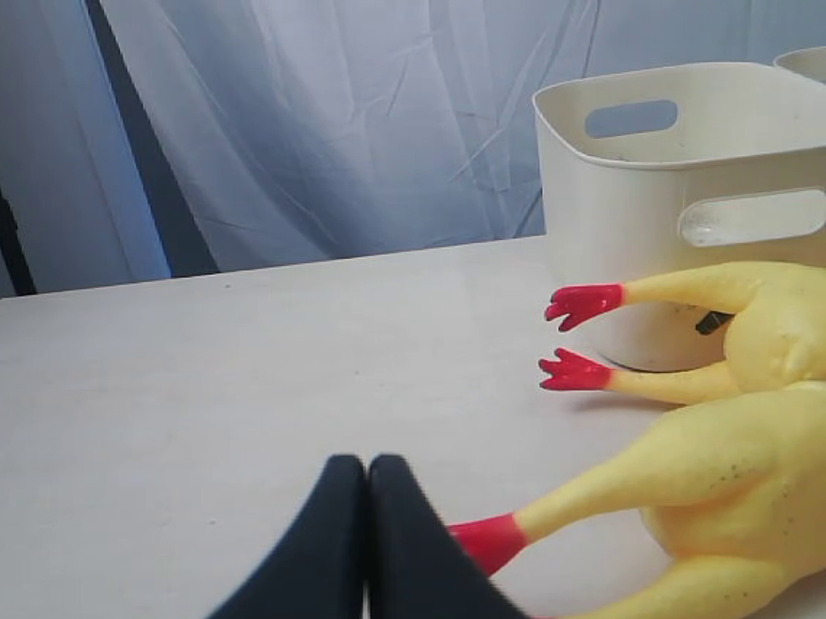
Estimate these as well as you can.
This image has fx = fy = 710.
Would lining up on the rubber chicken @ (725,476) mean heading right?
Yep
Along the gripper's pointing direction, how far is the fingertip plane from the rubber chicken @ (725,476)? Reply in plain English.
Counting only the direction the gripper points, the rubber chicken @ (725,476) is ahead of the jaw tips by 13.7 cm.
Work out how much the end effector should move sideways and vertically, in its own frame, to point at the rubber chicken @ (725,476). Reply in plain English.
To center the rubber chicken @ (725,476) on the tool axis, the gripper moves 13.9 cm to the right and 8.4 cm down.
